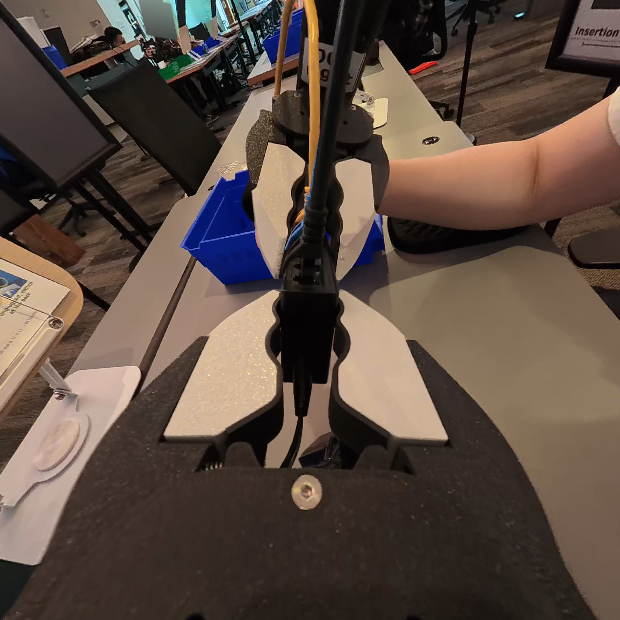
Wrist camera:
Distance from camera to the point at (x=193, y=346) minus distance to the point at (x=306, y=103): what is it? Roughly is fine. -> Approx. -4 inches
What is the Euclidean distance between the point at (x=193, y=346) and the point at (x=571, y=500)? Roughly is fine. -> Approx. 11 inches
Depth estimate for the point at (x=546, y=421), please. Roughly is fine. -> Approx. 9 inches
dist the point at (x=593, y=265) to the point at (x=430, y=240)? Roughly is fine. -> Approx. 11 inches
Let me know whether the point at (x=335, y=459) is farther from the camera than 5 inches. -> Yes
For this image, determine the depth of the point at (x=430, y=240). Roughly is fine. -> Approx. 14 inches
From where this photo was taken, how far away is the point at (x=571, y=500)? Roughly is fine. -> Approx. 8 inches
